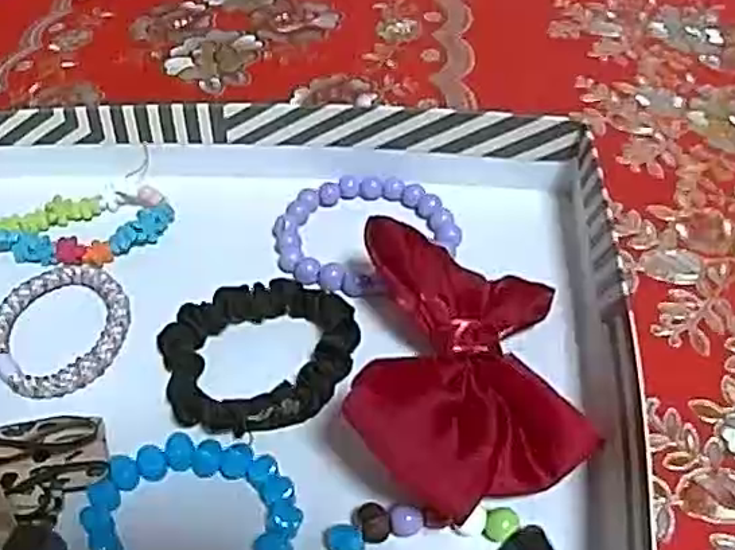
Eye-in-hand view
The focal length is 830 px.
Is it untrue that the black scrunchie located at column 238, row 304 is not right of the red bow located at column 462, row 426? no
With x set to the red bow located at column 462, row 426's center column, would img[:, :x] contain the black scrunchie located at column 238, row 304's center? yes
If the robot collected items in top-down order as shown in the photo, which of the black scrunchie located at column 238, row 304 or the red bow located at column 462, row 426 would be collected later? the red bow
